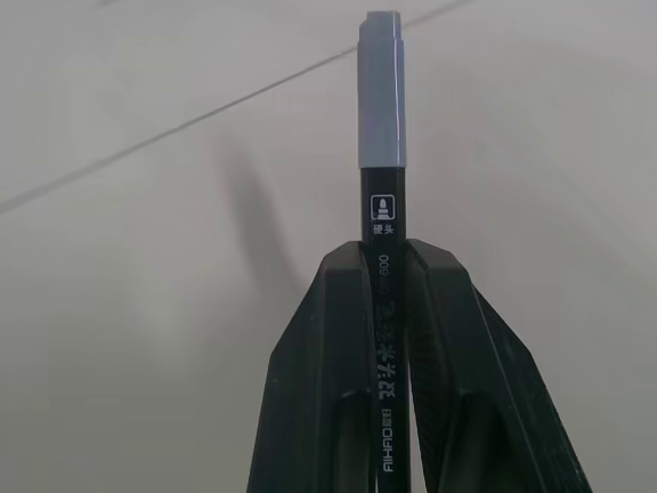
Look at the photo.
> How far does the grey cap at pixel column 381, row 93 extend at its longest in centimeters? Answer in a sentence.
It's 3.4 cm long.
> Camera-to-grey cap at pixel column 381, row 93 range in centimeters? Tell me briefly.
Roughly 9.3 cm.
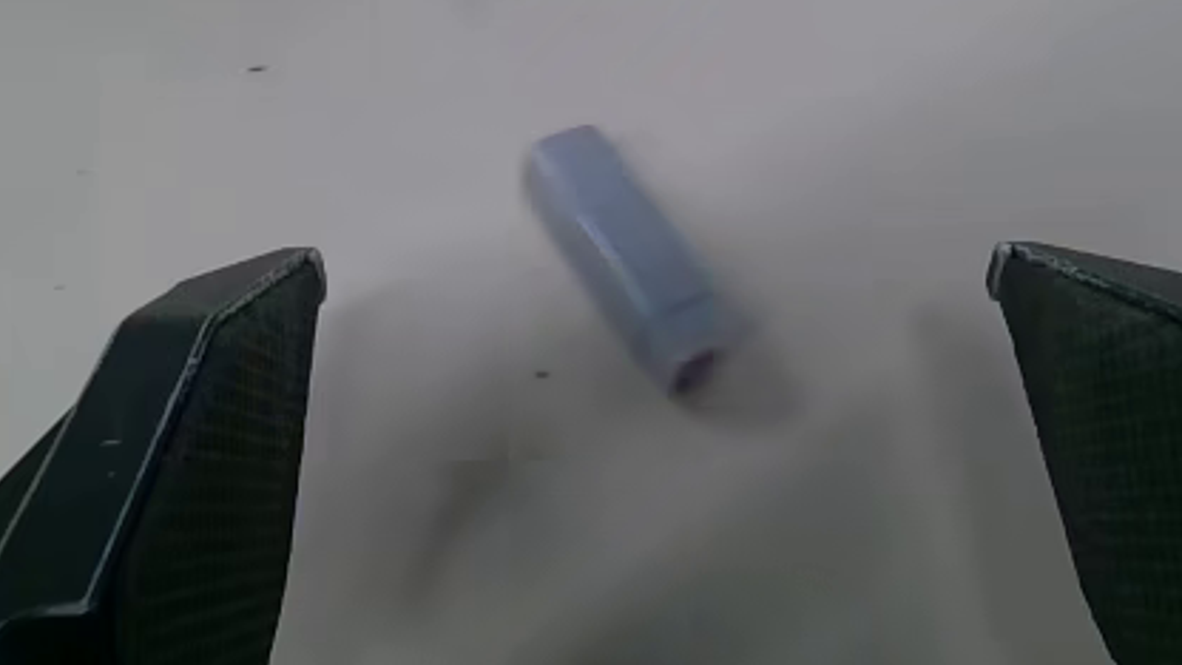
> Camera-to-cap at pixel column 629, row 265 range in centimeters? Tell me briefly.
Roughly 12.2 cm.
